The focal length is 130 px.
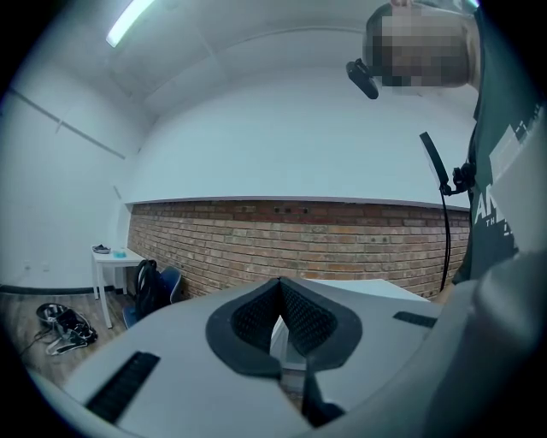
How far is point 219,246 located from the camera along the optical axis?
3.113ft

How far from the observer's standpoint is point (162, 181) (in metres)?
1.081

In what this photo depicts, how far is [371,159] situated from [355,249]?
0.592m

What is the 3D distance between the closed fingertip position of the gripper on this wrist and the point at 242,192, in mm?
781

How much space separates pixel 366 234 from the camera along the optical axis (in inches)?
28.86

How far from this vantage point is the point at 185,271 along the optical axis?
38.58 inches

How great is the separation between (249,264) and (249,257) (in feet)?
0.160

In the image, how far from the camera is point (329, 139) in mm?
764

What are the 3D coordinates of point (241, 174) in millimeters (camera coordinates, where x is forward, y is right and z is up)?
(858, -230, 301)

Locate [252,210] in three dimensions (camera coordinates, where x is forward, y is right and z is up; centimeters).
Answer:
(94.4, -16.2, 4.8)

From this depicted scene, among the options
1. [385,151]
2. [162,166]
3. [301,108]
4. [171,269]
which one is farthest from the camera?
[162,166]

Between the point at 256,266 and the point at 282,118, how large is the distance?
1145 millimetres

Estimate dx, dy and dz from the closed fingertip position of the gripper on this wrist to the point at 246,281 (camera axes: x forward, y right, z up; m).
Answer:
(0.737, -0.205, -0.405)

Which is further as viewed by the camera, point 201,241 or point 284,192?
point 201,241

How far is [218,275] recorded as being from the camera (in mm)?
905

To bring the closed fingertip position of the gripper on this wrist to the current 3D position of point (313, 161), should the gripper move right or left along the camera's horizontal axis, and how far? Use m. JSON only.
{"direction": "right", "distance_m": 0.238}

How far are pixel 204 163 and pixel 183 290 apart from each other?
45.43 inches

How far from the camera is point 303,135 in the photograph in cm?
81.0

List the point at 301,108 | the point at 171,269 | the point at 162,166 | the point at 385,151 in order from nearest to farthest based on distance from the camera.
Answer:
1. the point at 385,151
2. the point at 301,108
3. the point at 171,269
4. the point at 162,166

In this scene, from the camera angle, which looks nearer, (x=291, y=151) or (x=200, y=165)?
(x=291, y=151)

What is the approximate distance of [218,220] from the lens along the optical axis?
99.8cm

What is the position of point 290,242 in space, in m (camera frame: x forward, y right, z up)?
(0.838, 0.104, -0.167)

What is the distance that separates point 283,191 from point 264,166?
0.227 m

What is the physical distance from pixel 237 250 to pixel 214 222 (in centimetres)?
31.1

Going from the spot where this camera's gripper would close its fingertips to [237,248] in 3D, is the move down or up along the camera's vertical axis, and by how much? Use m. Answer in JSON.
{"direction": "down", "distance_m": 0.176}

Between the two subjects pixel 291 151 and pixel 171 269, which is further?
pixel 171 269

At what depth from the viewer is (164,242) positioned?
111.0 cm
